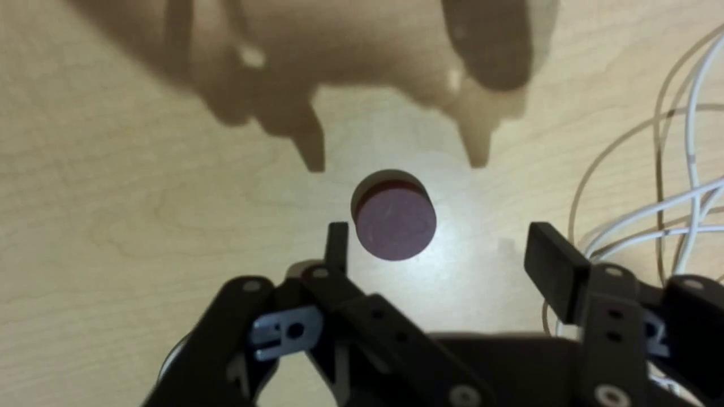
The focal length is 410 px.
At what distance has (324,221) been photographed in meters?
0.215

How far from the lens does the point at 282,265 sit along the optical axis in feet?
0.731

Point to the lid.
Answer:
(396, 226)

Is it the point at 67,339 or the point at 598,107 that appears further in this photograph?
the point at 67,339

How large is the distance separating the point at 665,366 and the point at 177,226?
0.207 meters

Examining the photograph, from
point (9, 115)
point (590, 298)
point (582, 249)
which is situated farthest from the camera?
point (582, 249)

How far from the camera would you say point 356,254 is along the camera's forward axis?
0.730 ft

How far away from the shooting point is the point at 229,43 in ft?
0.592

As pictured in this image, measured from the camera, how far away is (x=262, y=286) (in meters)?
0.112

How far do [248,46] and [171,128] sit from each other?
5.3 centimetres

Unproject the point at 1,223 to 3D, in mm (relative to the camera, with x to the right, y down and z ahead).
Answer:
(-181, 9, 207)

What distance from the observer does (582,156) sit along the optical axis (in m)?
0.207

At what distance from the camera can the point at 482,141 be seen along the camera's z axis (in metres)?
0.202

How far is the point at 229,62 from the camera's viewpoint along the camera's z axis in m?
0.183

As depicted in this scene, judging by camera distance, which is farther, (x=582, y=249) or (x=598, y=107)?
(x=582, y=249)

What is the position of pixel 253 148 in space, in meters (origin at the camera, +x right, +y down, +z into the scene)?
(-0.054, -0.027, 0.198)

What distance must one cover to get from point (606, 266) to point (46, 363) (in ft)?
0.955

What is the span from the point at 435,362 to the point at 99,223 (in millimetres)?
199
